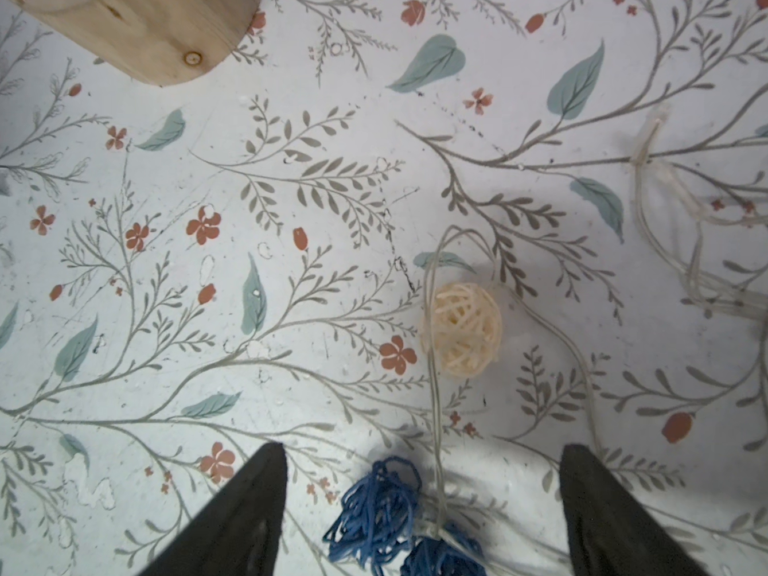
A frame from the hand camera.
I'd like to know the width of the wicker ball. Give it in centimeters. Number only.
2.7
